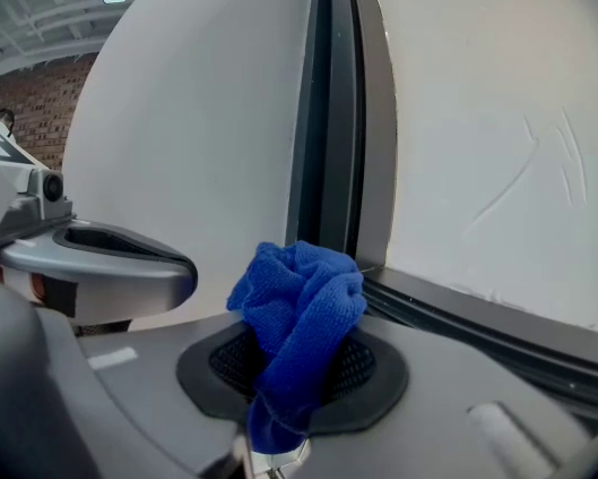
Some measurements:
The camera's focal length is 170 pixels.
Need to know how much deeper the spot at (404, 136) is than the spot at (427, 294). [inches]
Answer:
The gap is 1.7 inches.
For my depth test, please say which of the spot at (395, 135) and the spot at (227, 362) is the farther object.
Answer:
Looks like the spot at (395, 135).
Depth to the spot at (216, 222), please. [inches]
Answer:
Close to 7.3 inches.
